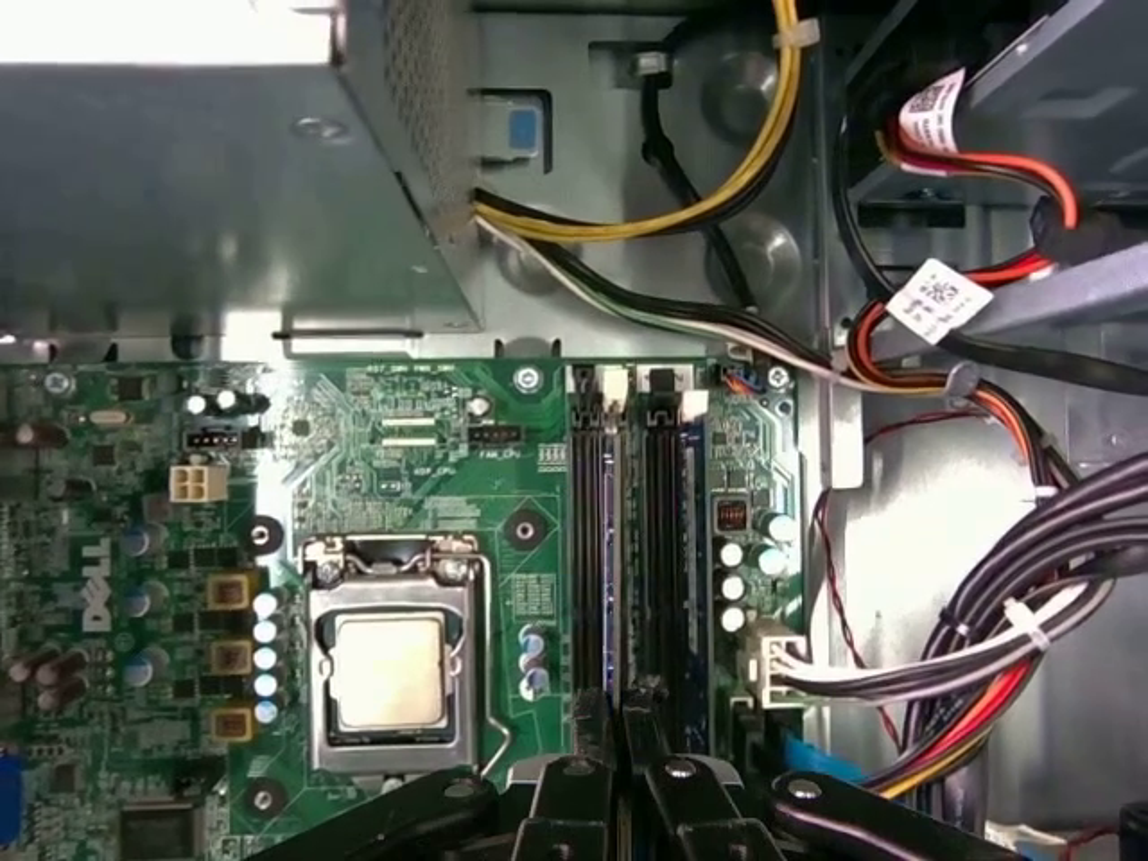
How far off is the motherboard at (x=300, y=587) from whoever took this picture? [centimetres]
Around 20.0 cm.
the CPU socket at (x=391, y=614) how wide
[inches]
Around 1.8 in.
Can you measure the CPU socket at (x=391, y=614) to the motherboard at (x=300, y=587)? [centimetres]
Around 2.7 cm.
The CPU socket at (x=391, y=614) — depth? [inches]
Around 7.8 in.
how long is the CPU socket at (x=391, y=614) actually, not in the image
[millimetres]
Around 66 mm.
